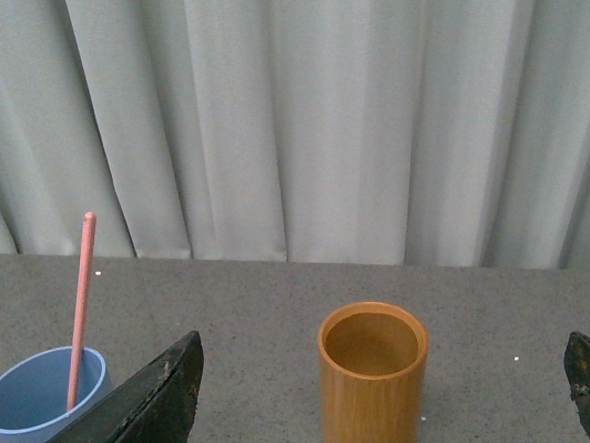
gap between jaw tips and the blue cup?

0.356 m.

